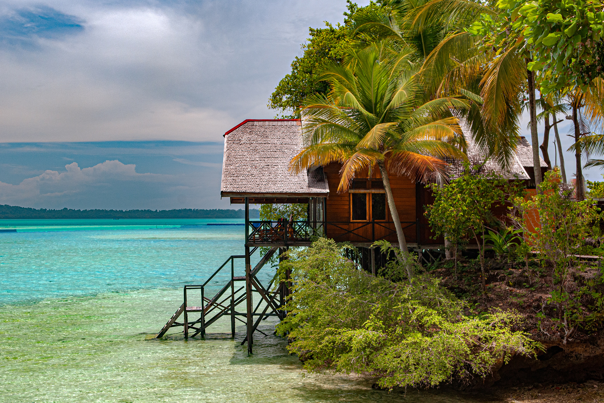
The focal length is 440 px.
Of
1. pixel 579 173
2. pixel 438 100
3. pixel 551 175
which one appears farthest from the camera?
pixel 579 173

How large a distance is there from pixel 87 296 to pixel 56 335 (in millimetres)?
12128

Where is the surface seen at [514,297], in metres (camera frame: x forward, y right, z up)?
(12.12, 5.79, -2.60)

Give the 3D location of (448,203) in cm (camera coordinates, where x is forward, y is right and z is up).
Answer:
(1246, 409, -7)

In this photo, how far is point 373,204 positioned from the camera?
635 inches

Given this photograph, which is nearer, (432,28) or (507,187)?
(507,187)

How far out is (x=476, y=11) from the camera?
12945mm

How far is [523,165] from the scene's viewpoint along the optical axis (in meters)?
17.3

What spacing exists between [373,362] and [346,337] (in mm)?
845

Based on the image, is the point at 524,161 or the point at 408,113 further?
the point at 524,161

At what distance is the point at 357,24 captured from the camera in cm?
1708

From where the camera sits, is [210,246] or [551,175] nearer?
[551,175]

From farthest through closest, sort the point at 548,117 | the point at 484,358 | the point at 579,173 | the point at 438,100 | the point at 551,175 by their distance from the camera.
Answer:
the point at 548,117 → the point at 579,173 → the point at 438,100 → the point at 551,175 → the point at 484,358

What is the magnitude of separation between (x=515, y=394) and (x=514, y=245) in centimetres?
576

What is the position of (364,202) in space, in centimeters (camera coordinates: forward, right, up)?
(1609, 225, -2)

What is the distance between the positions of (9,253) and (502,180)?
64.7m

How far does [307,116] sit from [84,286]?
26.4 meters

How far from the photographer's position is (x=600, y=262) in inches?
440

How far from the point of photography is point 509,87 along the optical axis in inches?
471

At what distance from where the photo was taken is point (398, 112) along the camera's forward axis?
1383 cm

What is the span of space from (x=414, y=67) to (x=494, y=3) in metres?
3.24

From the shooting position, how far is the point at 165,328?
16938mm

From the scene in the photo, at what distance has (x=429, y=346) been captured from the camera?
31.7 ft
